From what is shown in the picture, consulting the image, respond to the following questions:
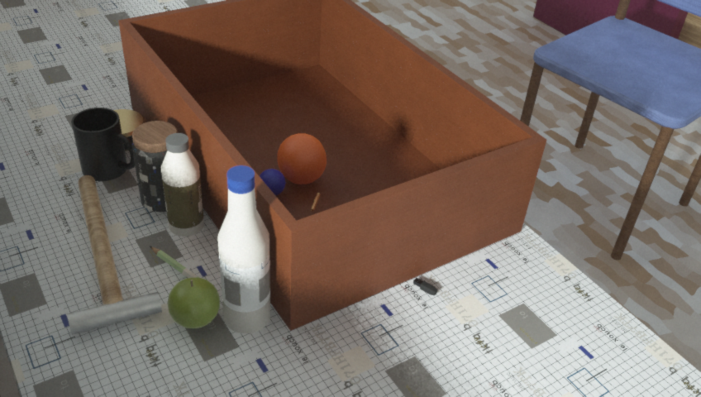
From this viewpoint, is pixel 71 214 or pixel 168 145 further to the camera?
pixel 71 214

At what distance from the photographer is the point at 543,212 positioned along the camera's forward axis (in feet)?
6.904

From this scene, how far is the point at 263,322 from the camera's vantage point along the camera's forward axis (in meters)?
0.906

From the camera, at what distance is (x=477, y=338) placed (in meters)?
0.920

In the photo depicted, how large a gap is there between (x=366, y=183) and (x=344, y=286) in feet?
0.905

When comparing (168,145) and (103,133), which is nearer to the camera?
(168,145)

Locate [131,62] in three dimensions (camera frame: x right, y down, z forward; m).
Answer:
(-0.369, -0.229, 1.199)

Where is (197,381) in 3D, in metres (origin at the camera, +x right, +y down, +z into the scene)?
(-0.180, 0.216, 0.843)

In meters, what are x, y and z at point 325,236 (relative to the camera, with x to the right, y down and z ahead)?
(-0.030, 0.044, 0.841)

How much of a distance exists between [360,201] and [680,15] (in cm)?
220.1

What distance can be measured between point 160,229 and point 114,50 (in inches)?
22.57

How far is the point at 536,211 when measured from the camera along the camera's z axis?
2.106 m

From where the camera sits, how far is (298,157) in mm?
1090

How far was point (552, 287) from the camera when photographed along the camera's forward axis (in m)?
1.001

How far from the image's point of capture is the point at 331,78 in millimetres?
1415

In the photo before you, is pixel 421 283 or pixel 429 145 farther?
pixel 429 145

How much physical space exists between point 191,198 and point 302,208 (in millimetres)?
179

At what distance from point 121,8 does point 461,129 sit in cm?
90.6

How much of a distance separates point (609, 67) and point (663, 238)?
1.778 feet

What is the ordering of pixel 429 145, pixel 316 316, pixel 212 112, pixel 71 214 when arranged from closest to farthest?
pixel 316 316 < pixel 71 214 < pixel 429 145 < pixel 212 112

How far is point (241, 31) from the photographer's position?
1312 millimetres

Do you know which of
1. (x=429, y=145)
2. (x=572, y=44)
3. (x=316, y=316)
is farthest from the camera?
(x=572, y=44)

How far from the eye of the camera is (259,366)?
865 millimetres
